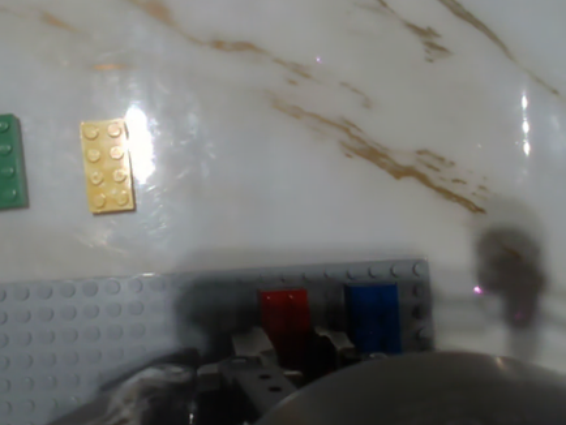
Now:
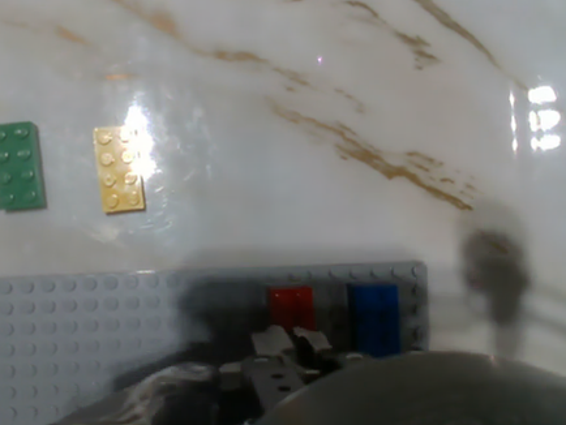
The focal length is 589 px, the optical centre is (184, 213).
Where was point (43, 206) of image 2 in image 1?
[25, 205]
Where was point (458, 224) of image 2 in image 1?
[469, 227]
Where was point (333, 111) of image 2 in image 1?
[337, 106]
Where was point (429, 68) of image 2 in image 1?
[440, 61]
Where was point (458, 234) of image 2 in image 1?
[469, 236]
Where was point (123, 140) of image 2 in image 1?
[112, 134]
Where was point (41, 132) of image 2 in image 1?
[23, 125]
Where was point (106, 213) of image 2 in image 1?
[92, 213]
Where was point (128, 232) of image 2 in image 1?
[117, 234]
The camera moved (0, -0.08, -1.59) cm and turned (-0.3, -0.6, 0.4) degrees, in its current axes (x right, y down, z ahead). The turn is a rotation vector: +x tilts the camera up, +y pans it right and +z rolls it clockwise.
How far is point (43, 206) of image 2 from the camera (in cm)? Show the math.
In image 1: (25, 205)
Lens distortion: small
Without the rotation = (25, 205) rotated by (0.3, 0.6, -0.4) degrees = (32, 203)
Shift in x = 32 - 43 = -11 px
Pixels from centre = 32 - 184 = -152 px
Depth = (focal length * move right - pixels from centre * move ahead) / shift = (589 * 0 - (-152) * (-1.59)) / (-11) = (0 - 241.68) / (-11) = -241.68 / (-11) = 22.0 cm
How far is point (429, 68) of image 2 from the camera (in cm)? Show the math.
In image 1: (440, 61)
Lens distortion: small
Without the rotation = (440, 61) rotated by (0.3, 0.6, -0.4) degrees = (447, 55)
Shift in x = 447 - 429 = 18 px
Pixels from centre = 447 - 184 = 263 px
Depth = (focal length * move right - pixels from centre * move ahead) / shift = (589 * 0 - 263 * (-1.59)) / 18 = (0 - (-418.17)) / 18 = 418.17 / 18 = 23.2 cm
